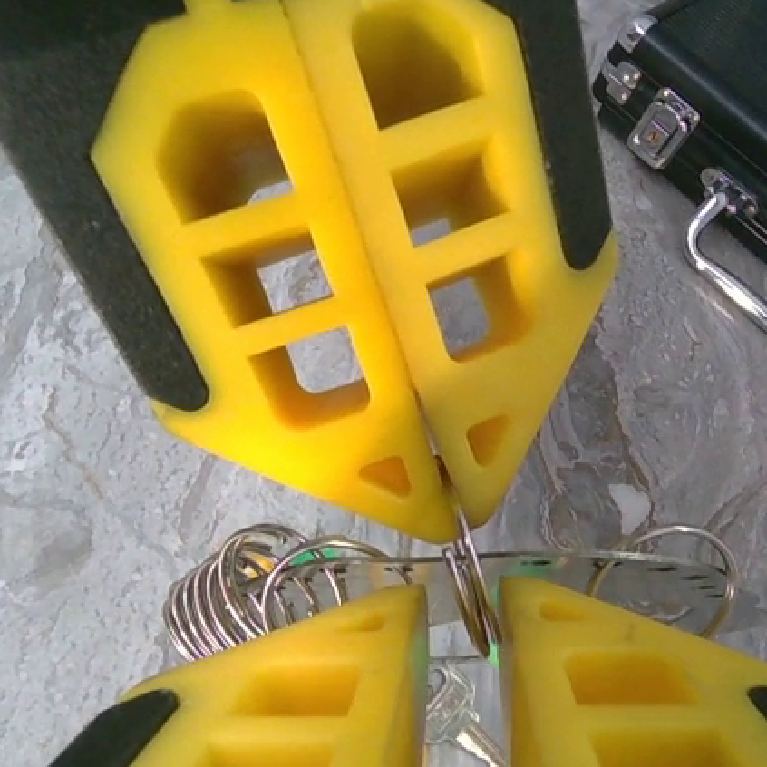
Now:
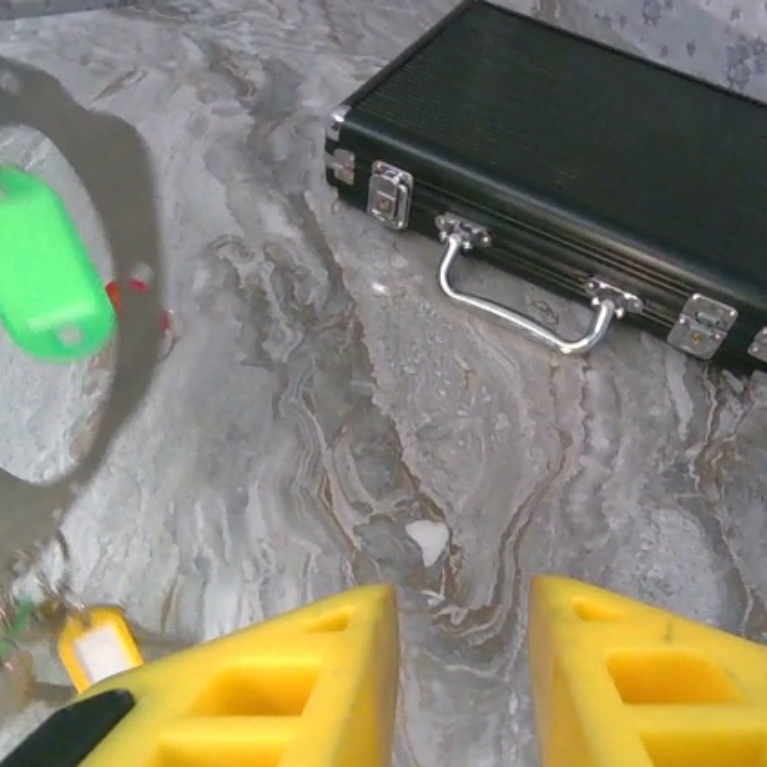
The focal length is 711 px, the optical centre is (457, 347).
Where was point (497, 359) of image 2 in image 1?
[727, 340]
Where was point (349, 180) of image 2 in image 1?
[620, 99]
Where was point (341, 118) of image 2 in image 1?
[642, 30]
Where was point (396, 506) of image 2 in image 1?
[602, 460]
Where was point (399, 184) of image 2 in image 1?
[682, 120]
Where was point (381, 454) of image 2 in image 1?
[596, 400]
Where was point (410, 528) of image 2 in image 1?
[613, 488]
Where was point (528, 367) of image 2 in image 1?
[756, 358]
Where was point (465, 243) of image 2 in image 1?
[730, 206]
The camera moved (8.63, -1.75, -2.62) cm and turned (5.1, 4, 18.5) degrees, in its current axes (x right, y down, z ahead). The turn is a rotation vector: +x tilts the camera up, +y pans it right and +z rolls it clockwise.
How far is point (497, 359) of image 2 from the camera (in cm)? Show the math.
In image 1: (727, 340)
Lens distortion: small
Without the rotation = (727, 340) rotated by (-5.1, -4, -18.5) degrees = (666, 326)
Shift in x = 666 - 497 = 169 px
Pixels from centre = 666 - 457 = 209 px
Depth = (focal length · move right - pixels from centre · move ahead) / shift = (711 · 8.63 - 209 · (-2.62)) / 169 = (6135.93 - (-547.58)) / 169 = 6683.51 / 169 = 39.5 cm
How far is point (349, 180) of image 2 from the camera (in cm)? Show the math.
In image 1: (620, 99)
Lens distortion: small
Without the rotation = (620, 99) rotated by (-5.1, -4, -18.5) degrees = (492, 140)
Shift in x = 492 - 349 = 143 px
Pixels from centre = 492 - 457 = 35 px
Depth = (focal length · move right - pixels from centre · move ahead) / shift = (711 · 8.63 - 35 · (-2.62)) / 143 = (6135.93 - (-91.7)) / 143 = 6227.63 / 143 = 43.5 cm
